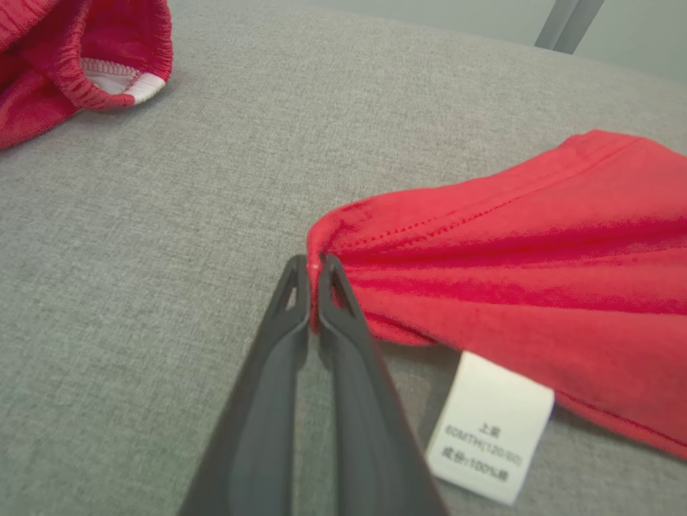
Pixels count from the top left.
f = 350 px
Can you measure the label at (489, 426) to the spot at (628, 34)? approx. 722 millimetres
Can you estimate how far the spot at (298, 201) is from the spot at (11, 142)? approx. 139 millimetres
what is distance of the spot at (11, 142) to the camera approx. 142 millimetres
